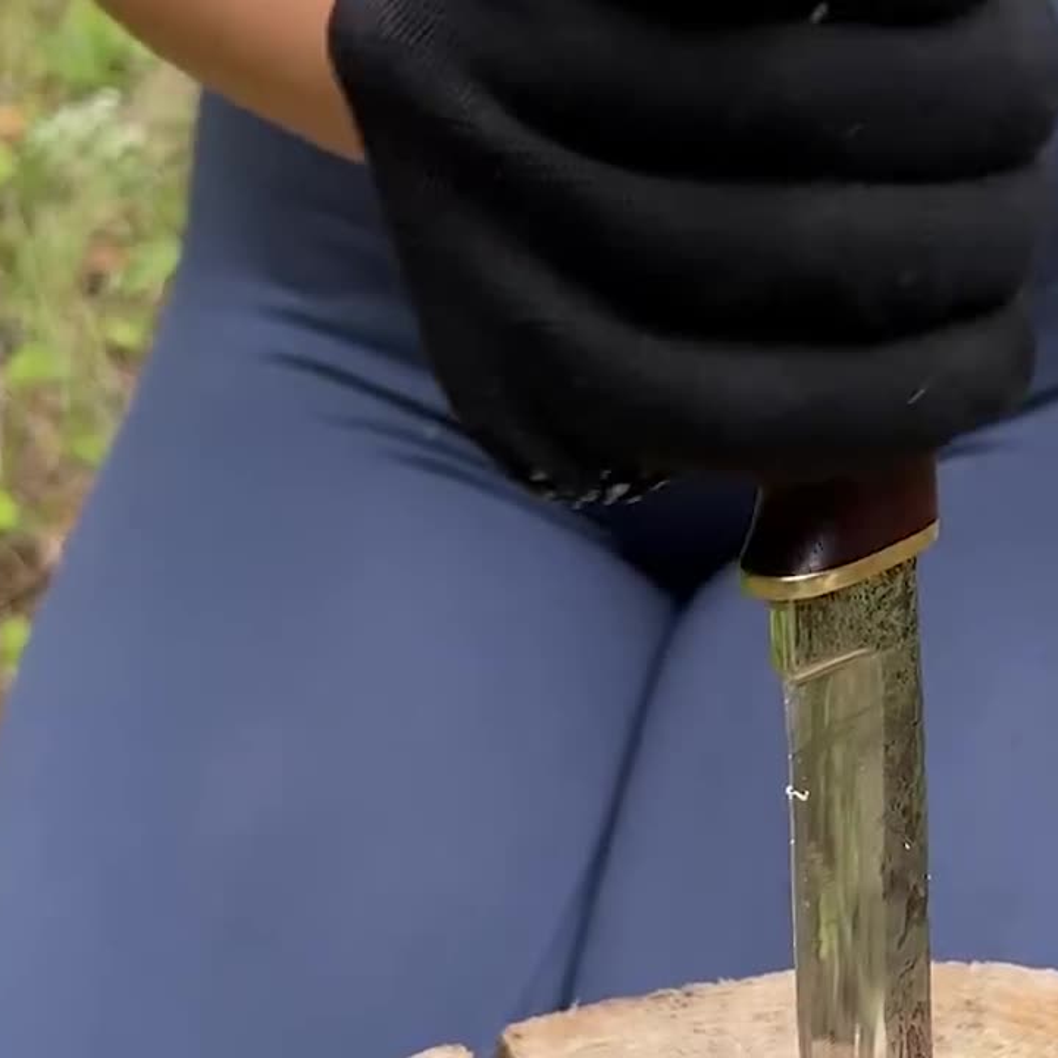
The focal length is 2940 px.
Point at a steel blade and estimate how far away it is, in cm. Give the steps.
Position in the image: (857, 817)
Edge pixels: (850, 584), (864, 1055)
Apparent span = sqrt((864 - 850)^2 + (1055 - 584)^2) = 471 px
True span ≈ 7.5 cm
Depth = focal length * true span / apparent span = 2940 * 7.5 / 471 = 46.8 cm
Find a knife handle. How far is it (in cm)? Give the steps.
Position in the image: (838, 531)
Edge pixels: (742, 567), (936, 494)
Apparent span = sqrt((936 - 742)^2 + (567 - 494)^2) = 207 px
True span ≈ 3.2 cm
Depth = focal length * true span / apparent span = 2940 * 3.2 / 207 = 45.4 cm
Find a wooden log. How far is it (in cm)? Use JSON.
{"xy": [954, 1016], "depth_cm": 57.0}
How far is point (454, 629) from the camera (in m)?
0.65
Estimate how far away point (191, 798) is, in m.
0.61
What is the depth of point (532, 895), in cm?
62.5
